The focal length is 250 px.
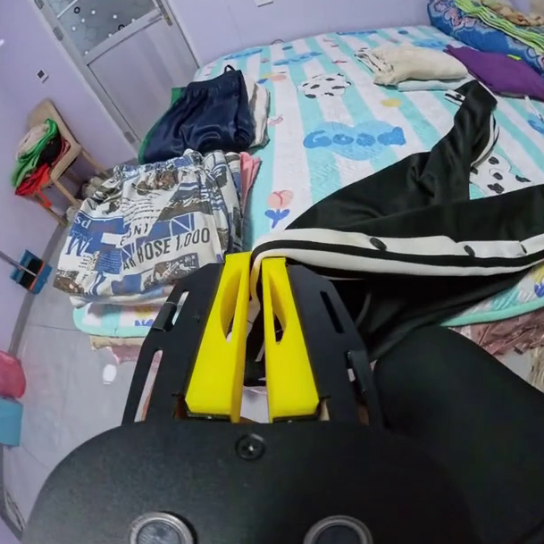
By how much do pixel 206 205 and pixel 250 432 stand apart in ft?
1.326

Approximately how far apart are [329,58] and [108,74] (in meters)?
1.827

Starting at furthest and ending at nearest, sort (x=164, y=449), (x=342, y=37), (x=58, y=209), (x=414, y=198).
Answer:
(x=58, y=209)
(x=342, y=37)
(x=414, y=198)
(x=164, y=449)

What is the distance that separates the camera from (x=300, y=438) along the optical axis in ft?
0.171

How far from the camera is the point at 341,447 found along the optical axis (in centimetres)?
5.0

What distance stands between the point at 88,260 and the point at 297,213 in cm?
45.3

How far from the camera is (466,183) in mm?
429

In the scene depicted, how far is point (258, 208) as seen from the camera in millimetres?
539

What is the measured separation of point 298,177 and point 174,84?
1.855 meters

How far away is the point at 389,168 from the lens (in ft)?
1.570

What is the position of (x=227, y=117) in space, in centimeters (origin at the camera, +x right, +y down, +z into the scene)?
(-12.3, -43.5, 62.0)

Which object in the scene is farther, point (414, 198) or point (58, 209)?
point (58, 209)

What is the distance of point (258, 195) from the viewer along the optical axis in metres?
0.564

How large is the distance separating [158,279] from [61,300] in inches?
77.98

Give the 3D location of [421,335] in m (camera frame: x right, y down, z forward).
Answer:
(0.245, 0.107, 0.369)

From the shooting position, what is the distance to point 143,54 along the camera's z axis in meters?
1.322

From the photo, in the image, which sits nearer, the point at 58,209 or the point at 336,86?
the point at 336,86

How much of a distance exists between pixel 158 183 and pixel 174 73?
69.77 inches

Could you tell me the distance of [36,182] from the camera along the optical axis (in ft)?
5.106

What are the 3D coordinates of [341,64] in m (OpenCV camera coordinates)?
(0.331, -0.921, 0.871)

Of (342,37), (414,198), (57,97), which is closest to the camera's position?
(414,198)

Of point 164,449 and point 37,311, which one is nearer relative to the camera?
point 164,449

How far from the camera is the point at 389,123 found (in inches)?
23.75
